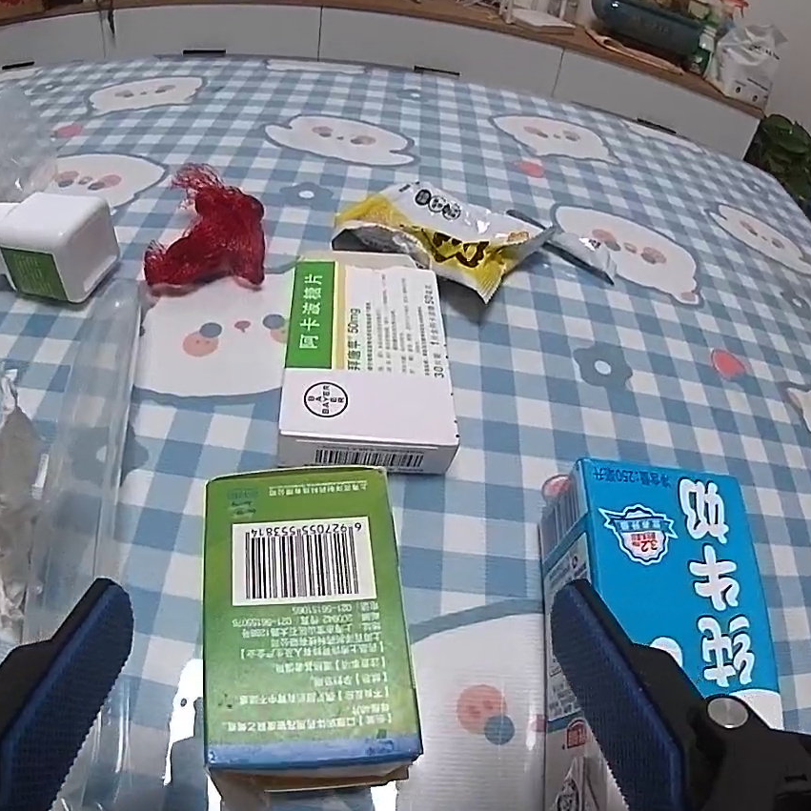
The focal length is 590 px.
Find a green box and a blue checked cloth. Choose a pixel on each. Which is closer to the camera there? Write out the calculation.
Green box: at (309, 657), depth ≈ 12.3 cm
Blue checked cloth: at (732, 352), depth ≈ 27.2 cm
Compare the depths: 12.3 < 27.2
Answer: green box
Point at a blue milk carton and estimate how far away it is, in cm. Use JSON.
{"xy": [663, 545], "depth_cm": 15.2}
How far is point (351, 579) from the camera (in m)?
0.134
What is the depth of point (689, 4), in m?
1.008
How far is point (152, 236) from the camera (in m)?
0.285
